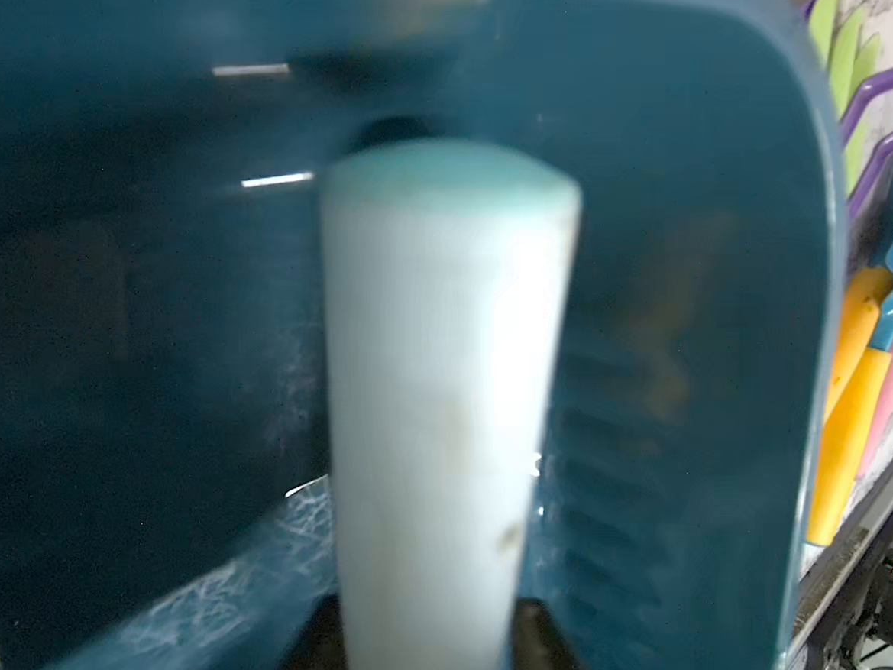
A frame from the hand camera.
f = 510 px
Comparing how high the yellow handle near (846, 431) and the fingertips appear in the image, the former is higher.
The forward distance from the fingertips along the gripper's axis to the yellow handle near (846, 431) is 14.4 cm.
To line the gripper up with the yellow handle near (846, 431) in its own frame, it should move 20.8 cm right and 6.9 cm down.
